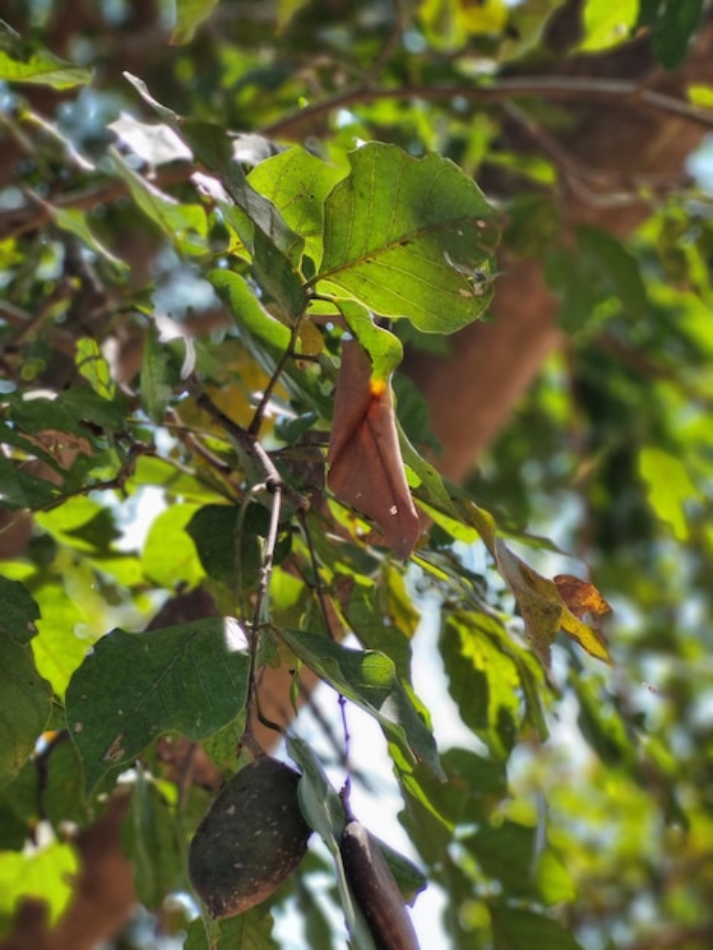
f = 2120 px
Estimate depth: the dark seed pod located at (249,838). (Unit: mm) Roughly is fine. Don't use digits.
Five hundred ninety-nine millimetres.
How far from the camera would you say the thin twig located at (263,600) is? (Unit: mm) Roughly is fine. Don't use digits.
Six hundred fifty-five millimetres.
In this photo, does the spot at (361,185) lie less than 1000 millimetres from the point the shot was taken from? Reply YES or NO.
YES.
How far apart are the thin twig located at (263,600) and the spot at (161,682) in real space, point to point? (Unit: mm) Roughly is fine. Don't use digits.
Forty-two millimetres.
If I'm looking through this camera, how far away is the green leaf located at (408,239)? (Unit: mm) Roughly is fine. Don't use digits.
Six hundred eighty-five millimetres.
Quick one: depth of the yellowing leaf located at (552,606)? (Unit: mm) Roughly is fine. Don't use digits.
Six hundred seventy-five millimetres.
Estimate the camera's range to the insect-damaged leaf located at (370,452). (Unit: mm) Roughly is fine. Don't use digits.
Six hundred fifty-three millimetres.
